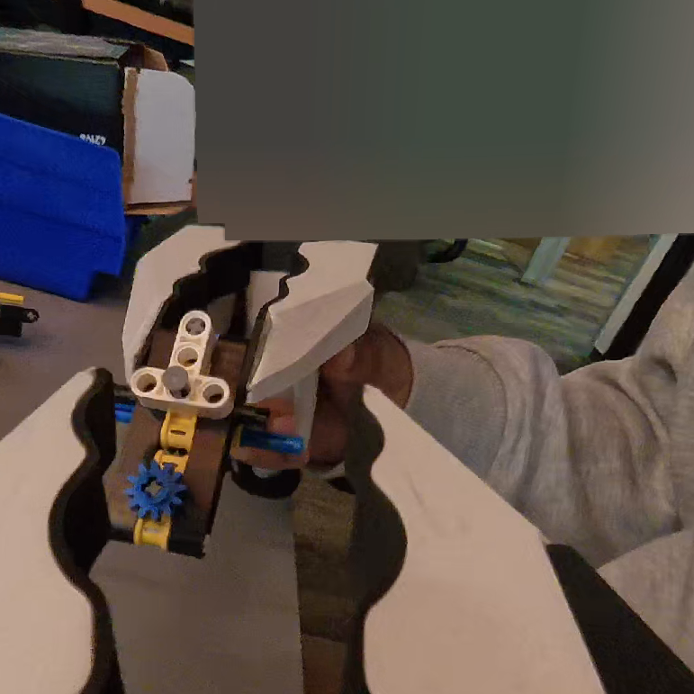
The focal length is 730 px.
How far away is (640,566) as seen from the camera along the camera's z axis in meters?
0.286

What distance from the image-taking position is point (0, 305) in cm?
37.8

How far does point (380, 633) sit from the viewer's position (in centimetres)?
7.7

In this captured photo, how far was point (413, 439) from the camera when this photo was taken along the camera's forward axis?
0.115 metres

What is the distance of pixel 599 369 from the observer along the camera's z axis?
1.359 feet

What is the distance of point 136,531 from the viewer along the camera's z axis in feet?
0.503

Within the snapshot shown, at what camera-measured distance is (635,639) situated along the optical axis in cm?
8.0

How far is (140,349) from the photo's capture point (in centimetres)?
17.6

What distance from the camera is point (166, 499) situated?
6.00 inches
